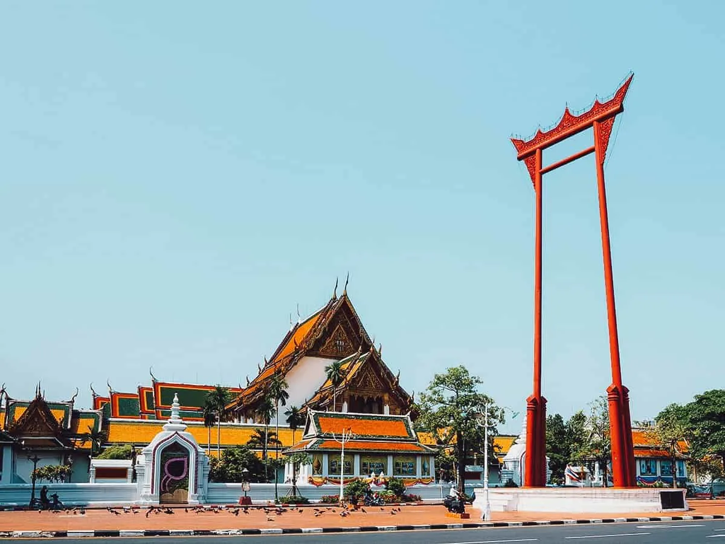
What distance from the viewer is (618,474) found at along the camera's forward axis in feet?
89.7

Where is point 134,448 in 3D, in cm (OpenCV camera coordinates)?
(-1300, 1004, 4447)

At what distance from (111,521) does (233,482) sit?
55.8 ft

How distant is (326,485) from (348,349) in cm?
2024

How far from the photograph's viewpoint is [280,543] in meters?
15.9

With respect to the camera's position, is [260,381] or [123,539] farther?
[260,381]

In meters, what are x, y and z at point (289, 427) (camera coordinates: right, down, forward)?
(-5.29, 11.18, 56.28)

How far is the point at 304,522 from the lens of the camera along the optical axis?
2341cm

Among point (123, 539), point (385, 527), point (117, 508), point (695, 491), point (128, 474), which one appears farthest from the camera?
point (695, 491)

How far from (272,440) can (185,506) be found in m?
13.4

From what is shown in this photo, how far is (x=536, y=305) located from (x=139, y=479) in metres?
19.6

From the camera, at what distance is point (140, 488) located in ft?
117

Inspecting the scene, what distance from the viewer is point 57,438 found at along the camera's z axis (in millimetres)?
47969

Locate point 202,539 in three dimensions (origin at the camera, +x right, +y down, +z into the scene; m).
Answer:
(-3.50, 5.84, 17.05)

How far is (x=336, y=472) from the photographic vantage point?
41.8 m

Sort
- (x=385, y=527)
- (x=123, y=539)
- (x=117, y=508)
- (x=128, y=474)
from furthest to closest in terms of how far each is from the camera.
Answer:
1. (x=128, y=474)
2. (x=117, y=508)
3. (x=385, y=527)
4. (x=123, y=539)

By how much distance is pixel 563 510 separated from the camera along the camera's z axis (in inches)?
1061

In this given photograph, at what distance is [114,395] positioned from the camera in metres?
56.9

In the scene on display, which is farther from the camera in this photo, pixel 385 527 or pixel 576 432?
pixel 576 432

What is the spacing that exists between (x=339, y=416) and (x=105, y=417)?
17905mm

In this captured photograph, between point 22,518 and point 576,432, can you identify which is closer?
point 22,518

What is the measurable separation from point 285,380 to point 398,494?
745 inches

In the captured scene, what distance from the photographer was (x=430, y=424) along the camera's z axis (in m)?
41.3
